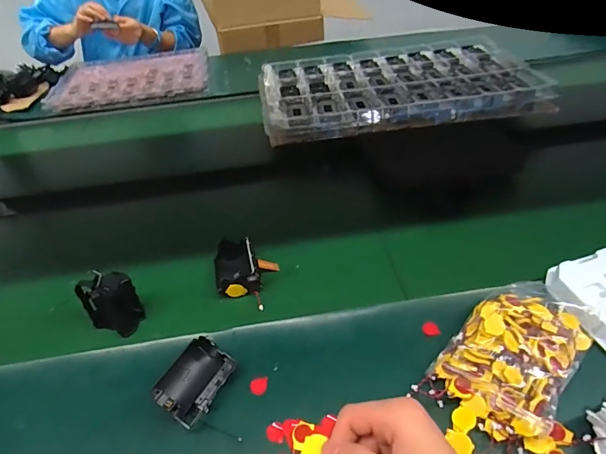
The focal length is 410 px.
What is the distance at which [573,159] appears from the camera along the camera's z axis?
0.628 metres

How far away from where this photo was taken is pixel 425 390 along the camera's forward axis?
383mm

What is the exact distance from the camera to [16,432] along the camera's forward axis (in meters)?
0.376

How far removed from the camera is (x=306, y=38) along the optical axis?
1.237m

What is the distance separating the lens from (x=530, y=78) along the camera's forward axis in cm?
76.4

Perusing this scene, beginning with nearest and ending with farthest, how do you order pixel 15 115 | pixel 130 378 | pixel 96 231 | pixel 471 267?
pixel 130 378, pixel 471 267, pixel 96 231, pixel 15 115

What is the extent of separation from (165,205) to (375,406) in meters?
0.508

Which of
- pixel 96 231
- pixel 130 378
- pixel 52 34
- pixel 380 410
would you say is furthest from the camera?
pixel 52 34

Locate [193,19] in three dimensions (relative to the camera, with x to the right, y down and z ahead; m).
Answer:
(-0.345, -0.654, 1.283)

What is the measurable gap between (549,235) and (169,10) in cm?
122.6

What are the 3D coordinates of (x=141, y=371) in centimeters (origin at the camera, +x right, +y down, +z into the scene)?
(-16.0, 14.4, 40.4)

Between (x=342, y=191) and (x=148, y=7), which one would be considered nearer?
(x=342, y=191)

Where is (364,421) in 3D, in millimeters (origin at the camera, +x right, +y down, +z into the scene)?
(42, 133, 278)

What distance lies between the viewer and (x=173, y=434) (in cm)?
37.5

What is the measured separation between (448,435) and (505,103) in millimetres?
582

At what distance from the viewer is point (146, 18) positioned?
49.13 inches

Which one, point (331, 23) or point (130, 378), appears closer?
point (130, 378)

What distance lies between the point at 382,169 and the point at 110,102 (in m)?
0.655

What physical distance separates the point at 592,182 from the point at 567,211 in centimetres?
7.4

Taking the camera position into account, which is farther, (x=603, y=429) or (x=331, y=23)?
(x=331, y=23)

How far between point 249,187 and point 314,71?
34.8cm

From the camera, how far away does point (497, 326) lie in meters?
0.398

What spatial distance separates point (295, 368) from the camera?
0.407m
